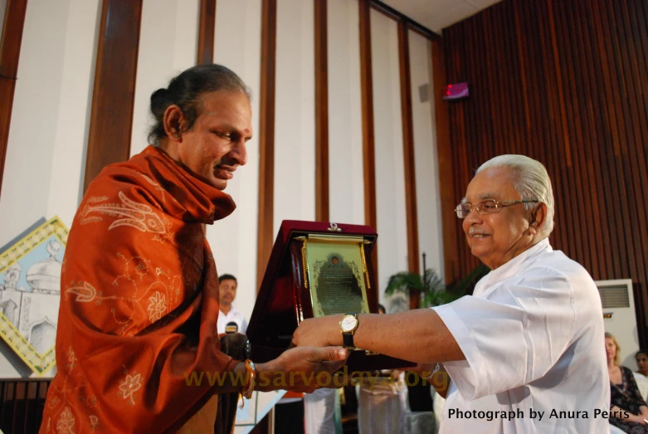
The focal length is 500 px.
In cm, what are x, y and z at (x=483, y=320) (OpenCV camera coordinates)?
(42, 27, 132)

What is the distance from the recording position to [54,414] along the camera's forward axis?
1246 millimetres

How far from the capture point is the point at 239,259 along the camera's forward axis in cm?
575

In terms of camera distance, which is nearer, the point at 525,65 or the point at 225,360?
the point at 225,360

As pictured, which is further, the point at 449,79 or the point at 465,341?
the point at 449,79

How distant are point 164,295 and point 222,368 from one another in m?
0.25

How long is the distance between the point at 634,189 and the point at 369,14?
4704mm

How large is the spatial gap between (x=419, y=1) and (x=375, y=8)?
750 mm

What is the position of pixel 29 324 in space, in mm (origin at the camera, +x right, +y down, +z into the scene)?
(-2449, 897, 4156)

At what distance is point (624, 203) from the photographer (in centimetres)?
677

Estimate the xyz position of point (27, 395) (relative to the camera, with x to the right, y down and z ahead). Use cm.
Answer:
(-211, 127, 356)

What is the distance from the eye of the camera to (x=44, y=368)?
418 cm

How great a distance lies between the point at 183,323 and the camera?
1342mm

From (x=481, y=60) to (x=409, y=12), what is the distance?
1.49 m

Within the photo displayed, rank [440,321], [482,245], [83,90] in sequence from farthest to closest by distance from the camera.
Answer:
1. [83,90]
2. [482,245]
3. [440,321]

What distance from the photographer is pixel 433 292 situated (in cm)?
718

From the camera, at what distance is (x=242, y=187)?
5.97 metres

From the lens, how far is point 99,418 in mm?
1156

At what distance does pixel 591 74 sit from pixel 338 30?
3.76m

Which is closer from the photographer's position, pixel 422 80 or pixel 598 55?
pixel 598 55

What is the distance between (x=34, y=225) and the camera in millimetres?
4414

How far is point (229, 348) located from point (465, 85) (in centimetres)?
784

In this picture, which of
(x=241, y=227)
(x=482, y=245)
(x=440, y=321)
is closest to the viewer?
(x=440, y=321)
